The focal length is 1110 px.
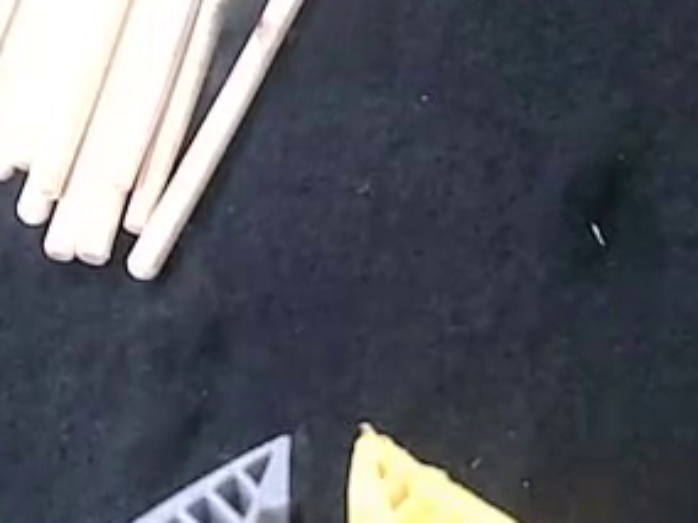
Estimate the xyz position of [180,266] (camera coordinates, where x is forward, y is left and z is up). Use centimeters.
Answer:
(19.0, 2.9, -0.1)

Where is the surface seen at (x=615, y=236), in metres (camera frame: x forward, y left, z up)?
(0.180, -0.043, 0.004)

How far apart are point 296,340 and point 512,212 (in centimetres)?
4.1

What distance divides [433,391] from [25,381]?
6.8 centimetres

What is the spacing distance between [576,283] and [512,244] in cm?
1.2

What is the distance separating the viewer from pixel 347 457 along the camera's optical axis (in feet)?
0.566

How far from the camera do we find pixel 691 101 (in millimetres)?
188

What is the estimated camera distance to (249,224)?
19.1 cm

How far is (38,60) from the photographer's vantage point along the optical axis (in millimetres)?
209

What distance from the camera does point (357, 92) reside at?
19.8 centimetres

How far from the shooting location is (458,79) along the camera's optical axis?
0.196 metres

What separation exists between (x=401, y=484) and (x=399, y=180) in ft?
0.218

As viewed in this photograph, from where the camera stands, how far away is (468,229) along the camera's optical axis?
0.605 ft

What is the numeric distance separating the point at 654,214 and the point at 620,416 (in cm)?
3.4

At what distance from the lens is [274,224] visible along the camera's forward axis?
19.0cm

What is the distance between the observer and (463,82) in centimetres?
19.5

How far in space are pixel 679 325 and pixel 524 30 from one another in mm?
60

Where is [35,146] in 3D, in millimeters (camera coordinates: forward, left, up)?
(202, 56, 21)
